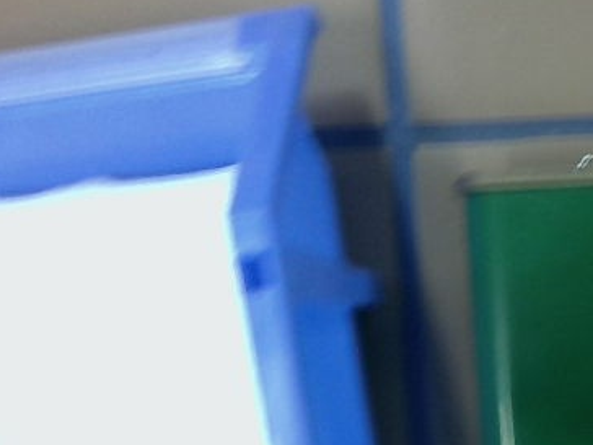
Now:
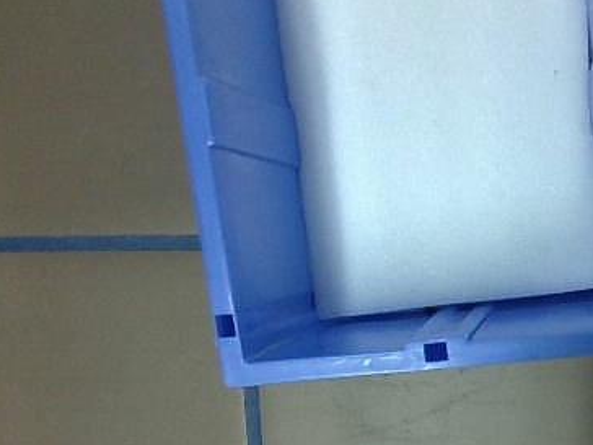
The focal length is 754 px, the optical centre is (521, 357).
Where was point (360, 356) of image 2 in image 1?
out of view
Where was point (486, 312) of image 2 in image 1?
out of view
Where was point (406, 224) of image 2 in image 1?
out of view
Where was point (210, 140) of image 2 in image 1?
out of view
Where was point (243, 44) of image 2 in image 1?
out of view
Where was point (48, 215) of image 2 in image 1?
out of view
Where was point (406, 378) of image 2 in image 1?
out of view
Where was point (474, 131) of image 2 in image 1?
out of view
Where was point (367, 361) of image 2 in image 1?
out of view
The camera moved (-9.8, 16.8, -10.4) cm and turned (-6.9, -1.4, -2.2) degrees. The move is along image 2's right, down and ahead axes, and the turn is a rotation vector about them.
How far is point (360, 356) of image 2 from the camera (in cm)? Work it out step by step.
Same point in image 1: out of view, so can't triangulate
Depth by eye: about 34.5 cm
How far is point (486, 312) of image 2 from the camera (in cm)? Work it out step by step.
Same point in image 1: out of view, so can't triangulate
Depth by eye: about 42.6 cm
